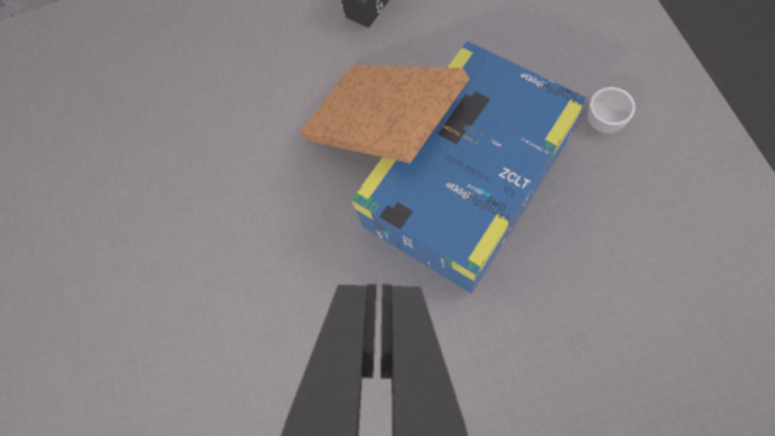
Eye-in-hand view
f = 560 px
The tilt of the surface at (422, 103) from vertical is 56 degrees.
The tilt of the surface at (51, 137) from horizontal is 0 degrees.
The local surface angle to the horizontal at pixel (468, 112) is 0 degrees.
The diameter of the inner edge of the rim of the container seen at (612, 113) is 27 millimeters.
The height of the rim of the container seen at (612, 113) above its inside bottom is 12 millimeters.
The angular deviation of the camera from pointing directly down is 21 degrees.
